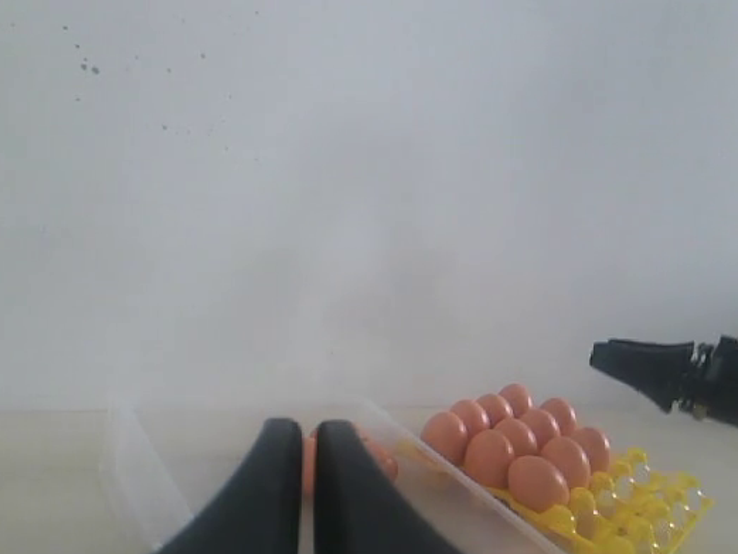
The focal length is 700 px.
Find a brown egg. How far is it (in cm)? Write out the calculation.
Position in the image: (537, 482)
Endpoints: (527, 456), (546, 509)
Size in the image = √((546 − 527)² + (509 − 456)²) = 56 px
Physical size ≈ 4.6 cm
Distance from the camera = focal length × physical size / size in the image = 700 × 4.6 / 56 = 57.5 cm
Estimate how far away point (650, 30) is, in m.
0.71
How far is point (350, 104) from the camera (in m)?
0.64
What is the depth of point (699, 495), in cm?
68.1
